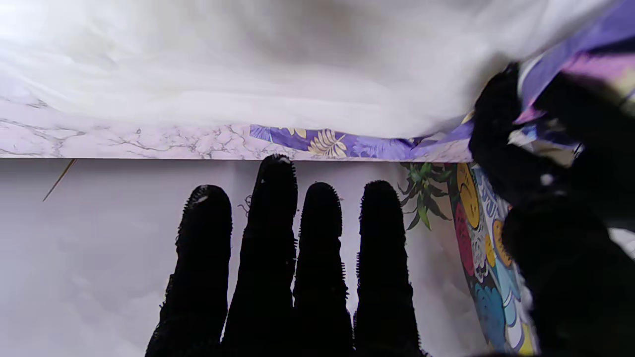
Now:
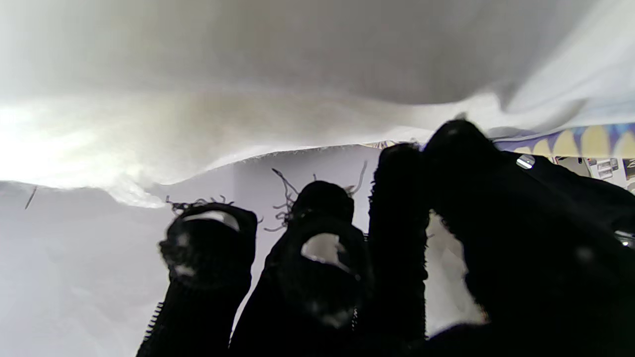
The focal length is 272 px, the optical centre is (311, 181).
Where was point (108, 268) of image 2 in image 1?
[107, 261]
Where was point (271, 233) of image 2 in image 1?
hidden
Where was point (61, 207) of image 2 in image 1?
[74, 202]
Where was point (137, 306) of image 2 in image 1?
[129, 300]
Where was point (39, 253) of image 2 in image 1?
[48, 241]
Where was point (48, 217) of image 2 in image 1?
[61, 211]
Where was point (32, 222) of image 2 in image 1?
[46, 214]
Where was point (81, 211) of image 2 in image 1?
[91, 207]
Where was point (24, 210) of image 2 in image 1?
[42, 202]
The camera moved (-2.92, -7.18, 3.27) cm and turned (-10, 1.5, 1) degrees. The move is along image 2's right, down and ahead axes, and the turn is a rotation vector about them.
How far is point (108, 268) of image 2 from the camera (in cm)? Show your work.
Match in image 1: (107, 261)
Lens distortion: small
Corrected for the turn = (107, 261) rotated by (10, -1.5, -1) degrees = (104, 216)
Disparity in y = 216 - 268 = -52 px
Pixels from centre = 216 - 181 = 35 px
Depth = (focal length * move down - pixels from centre * move ahead) / disparity = (272 * (-7.18) - 35 * 3.27) / (-52) = (-1952.96 - 114.45) / (-52) = -2067.41 / (-52) = 39.8 cm
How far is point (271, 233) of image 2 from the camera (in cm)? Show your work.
Match in image 1: hidden, so can't triangulate
Depth by eye ≈ 53.1 cm
